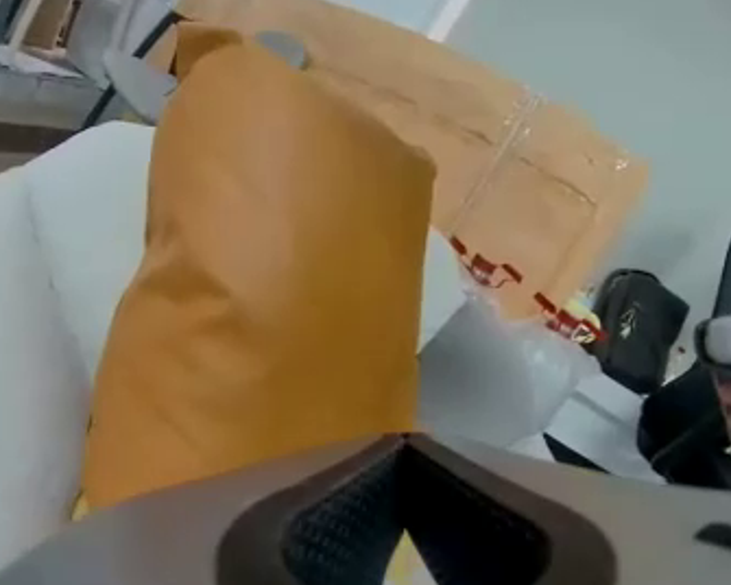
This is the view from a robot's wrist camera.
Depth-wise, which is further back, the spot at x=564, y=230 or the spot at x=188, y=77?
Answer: Of the spot at x=564, y=230 and the spot at x=188, y=77, the camera is farther from the spot at x=564, y=230.
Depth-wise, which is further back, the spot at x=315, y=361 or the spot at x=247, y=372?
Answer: Of the spot at x=315, y=361 and the spot at x=247, y=372, the camera is farther from the spot at x=315, y=361.
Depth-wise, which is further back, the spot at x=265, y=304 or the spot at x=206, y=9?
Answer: Of the spot at x=265, y=304 and the spot at x=206, y=9, the camera is farther from the spot at x=206, y=9.
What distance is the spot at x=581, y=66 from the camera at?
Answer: The spot at x=581, y=66 is at a depth of 871 millimetres.
